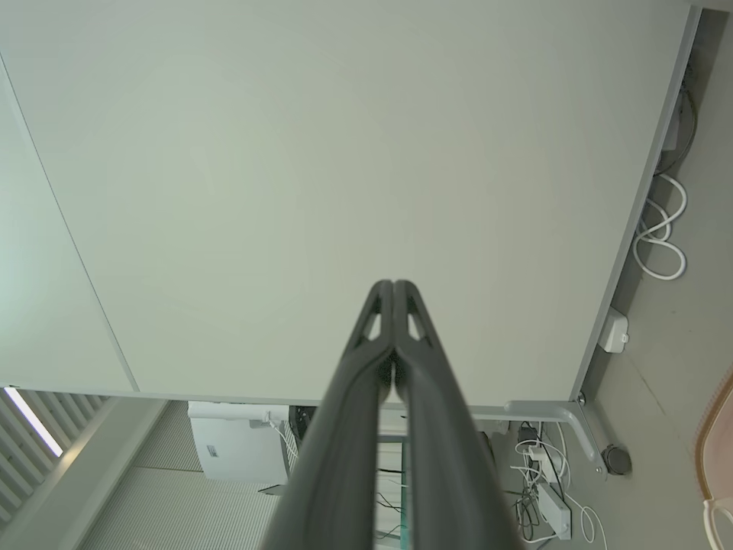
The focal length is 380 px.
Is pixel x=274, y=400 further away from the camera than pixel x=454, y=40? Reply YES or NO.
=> YES
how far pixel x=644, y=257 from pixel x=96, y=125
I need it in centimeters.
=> 112.5 cm
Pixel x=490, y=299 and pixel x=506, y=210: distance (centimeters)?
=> 21.3 cm
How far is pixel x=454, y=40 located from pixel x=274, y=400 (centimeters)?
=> 94.7 cm
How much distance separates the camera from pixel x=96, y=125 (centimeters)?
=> 70.4 cm
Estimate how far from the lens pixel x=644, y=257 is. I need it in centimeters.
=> 76.0 cm
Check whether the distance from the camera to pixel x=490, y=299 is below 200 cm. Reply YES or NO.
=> YES
